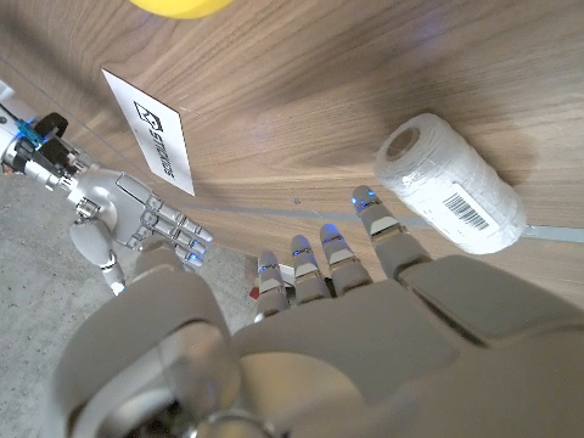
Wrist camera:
The nearer to the camera, of the spot at pixel (211, 54) and the spot at pixel (568, 136), is the spot at pixel (568, 136).
The nearer to the camera, of the spot at pixel (434, 18) and the spot at pixel (217, 61), is the spot at pixel (434, 18).
The nearer to the camera, of the spot at pixel (207, 153) and the spot at pixel (66, 320), is the spot at pixel (207, 153).
The camera sees the spot at pixel (347, 113) at a depth of twenty-three centimetres.
